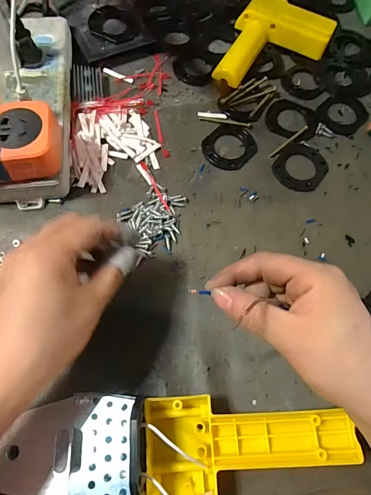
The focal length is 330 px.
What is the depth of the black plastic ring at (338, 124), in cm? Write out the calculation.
Endpoints: (315, 115), (368, 115)
Real size ≈ 6.2 cm
Size in the image = 368 - 315 = 53 px
Distance from the camera = focal length × real size / size in the image = 330 × 6.2 / 53 = 38.6 cm
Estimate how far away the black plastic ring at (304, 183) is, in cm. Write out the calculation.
Endpoints: (279, 153), (321, 182)
Real size ≈ 5.4 cm
Size in the image = √((321 - 279)² + (182 - 153)²) = 51 px
Distance from the camera = focal length × real size / size in the image = 330 × 5.4 / 51 = 34.9 cm
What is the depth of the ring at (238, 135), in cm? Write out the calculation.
Endpoints: (210, 164), (247, 130)
Real size ≈ 5.4 cm
Size in the image = √((247 - 210)² + (164 - 130)²) = 50 px
Distance from the camera = focal length × real size / size in the image = 330 × 5.4 / 50 = 35.6 cm
